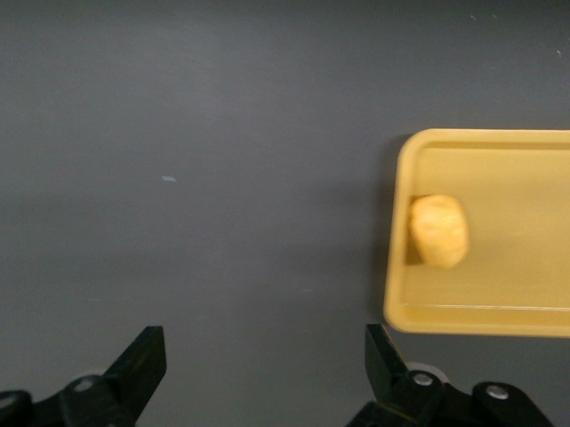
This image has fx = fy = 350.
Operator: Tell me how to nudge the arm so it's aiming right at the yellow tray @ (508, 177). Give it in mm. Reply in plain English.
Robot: Correction is 277 mm to the right and 88 mm up.
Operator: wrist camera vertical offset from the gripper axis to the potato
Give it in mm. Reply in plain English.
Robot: 38 mm up in the wrist view.
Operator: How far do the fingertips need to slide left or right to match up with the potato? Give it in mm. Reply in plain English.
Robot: My estimate is 176 mm to the right.
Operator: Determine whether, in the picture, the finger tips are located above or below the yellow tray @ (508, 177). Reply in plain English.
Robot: The finger tips appear below the yellow tray @ (508, 177) in the picture.
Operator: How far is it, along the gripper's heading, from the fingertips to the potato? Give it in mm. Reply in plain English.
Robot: I'd say 219 mm.
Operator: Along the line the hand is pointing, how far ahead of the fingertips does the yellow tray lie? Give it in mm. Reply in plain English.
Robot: It's 261 mm.
